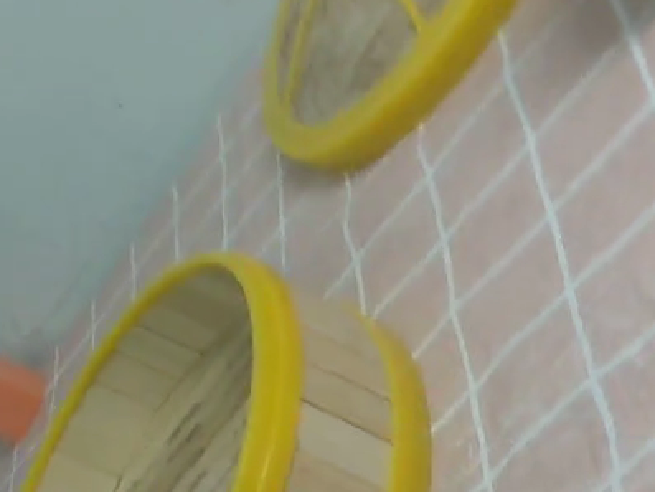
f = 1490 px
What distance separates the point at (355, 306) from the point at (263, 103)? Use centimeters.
~16.2 centimeters.
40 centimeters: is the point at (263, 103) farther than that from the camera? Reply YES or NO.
YES.
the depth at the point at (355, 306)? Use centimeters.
~58.2 centimeters.
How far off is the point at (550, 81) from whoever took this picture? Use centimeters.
~52.9 centimeters.
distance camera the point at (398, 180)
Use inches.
~23.5 inches.
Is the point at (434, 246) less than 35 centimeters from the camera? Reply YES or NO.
NO.
